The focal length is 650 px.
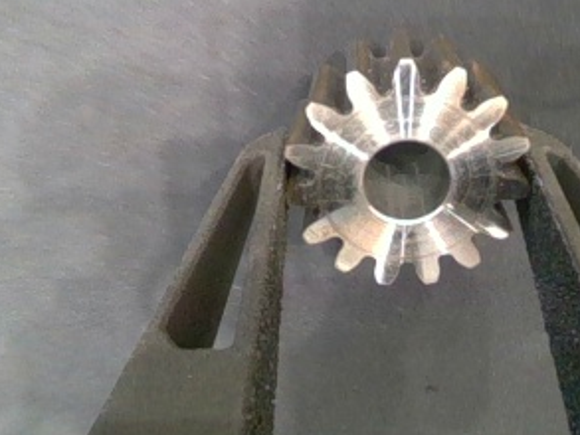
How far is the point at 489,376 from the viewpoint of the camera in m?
0.168

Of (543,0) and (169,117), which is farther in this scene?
(169,117)

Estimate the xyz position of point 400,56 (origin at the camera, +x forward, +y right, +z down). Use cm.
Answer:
(11.5, 2.0, -3.0)

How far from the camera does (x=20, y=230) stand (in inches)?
6.49

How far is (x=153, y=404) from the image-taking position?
7.1cm

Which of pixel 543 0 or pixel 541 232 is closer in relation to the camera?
pixel 541 232

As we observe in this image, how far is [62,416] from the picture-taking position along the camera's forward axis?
0.194 metres

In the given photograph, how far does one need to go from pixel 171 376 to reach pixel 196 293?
0.016 metres

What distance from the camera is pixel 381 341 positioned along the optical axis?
6.56 inches

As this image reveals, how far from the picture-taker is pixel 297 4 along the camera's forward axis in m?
0.129

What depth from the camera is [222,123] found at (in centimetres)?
14.4

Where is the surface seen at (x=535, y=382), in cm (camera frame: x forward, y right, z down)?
(16.7, 6.5, 4.3)

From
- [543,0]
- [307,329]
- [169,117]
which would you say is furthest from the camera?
[307,329]

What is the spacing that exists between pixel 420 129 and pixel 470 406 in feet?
0.333

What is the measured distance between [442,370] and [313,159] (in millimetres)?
87

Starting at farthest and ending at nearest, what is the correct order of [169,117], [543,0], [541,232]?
[169,117], [543,0], [541,232]

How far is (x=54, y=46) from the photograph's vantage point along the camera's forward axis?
14.1 centimetres

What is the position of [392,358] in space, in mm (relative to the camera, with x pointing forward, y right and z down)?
(169, 27, 37)

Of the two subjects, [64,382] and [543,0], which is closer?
[543,0]

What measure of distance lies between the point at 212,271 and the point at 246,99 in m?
0.059

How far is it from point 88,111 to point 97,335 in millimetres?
63

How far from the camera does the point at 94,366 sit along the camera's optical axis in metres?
0.183

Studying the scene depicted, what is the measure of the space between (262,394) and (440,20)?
0.085 m
